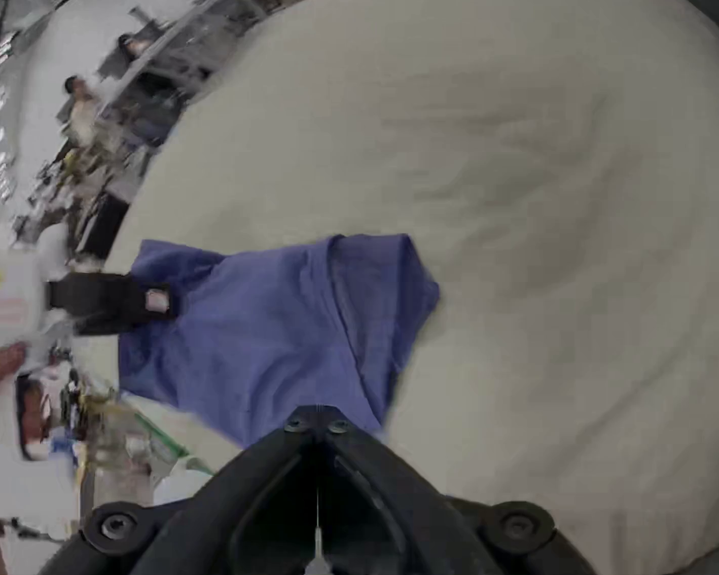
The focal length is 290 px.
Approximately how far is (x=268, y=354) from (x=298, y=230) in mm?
141

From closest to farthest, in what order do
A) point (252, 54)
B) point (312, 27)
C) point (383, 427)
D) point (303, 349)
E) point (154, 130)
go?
point (383, 427) → point (303, 349) → point (312, 27) → point (252, 54) → point (154, 130)

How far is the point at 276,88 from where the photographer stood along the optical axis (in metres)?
0.478

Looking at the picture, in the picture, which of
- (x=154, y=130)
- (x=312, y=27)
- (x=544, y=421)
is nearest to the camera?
(x=544, y=421)

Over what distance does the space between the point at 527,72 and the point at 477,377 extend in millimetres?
365

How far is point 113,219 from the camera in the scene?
3.995 feet

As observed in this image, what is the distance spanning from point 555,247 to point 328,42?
0.615 meters

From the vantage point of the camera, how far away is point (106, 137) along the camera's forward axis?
1.406 metres

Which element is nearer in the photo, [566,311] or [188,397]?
[566,311]

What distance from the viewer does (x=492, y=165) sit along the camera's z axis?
245 mm

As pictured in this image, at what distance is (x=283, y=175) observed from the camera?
358 millimetres

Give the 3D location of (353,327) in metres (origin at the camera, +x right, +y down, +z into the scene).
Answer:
(-0.004, 0.033, 0.237)

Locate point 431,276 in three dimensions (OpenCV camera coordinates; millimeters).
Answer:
(60, -9, 236)

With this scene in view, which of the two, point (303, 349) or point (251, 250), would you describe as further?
point (251, 250)

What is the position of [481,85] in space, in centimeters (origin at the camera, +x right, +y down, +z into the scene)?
(16.1, -24.3, 28.1)

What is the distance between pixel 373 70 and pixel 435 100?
150 millimetres

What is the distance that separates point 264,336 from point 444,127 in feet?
0.952

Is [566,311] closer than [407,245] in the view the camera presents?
Yes

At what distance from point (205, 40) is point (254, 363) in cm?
135.4

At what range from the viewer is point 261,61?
0.602m

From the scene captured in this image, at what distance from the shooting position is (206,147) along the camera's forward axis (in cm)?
51.5

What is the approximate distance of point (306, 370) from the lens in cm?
24.4

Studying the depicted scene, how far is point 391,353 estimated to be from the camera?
22.3 centimetres
